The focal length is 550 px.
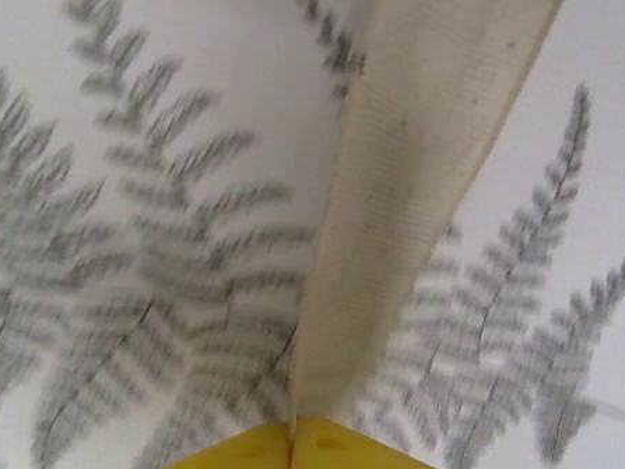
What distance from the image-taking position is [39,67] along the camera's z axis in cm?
7.4

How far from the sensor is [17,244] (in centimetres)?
8.3

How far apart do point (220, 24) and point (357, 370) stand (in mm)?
61

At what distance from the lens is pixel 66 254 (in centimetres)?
8.4

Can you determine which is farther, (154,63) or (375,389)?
(375,389)

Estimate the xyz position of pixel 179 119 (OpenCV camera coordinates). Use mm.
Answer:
(-19, -17, 78)

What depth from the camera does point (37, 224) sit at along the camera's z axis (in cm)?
8.2

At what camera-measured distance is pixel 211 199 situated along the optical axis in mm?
83

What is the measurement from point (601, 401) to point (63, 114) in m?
0.11

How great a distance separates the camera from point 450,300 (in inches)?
3.67

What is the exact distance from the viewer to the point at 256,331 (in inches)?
3.64

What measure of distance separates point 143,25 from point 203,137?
0.02 meters

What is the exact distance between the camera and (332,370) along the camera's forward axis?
0.10m

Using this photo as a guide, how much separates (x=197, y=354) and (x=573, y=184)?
67mm

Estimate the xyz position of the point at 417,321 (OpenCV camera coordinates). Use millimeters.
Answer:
(18, 15, 94)

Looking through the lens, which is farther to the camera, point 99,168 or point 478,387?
point 478,387

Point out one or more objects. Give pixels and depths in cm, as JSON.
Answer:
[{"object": "ribbon", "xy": [428, 149], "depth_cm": 8.2}]
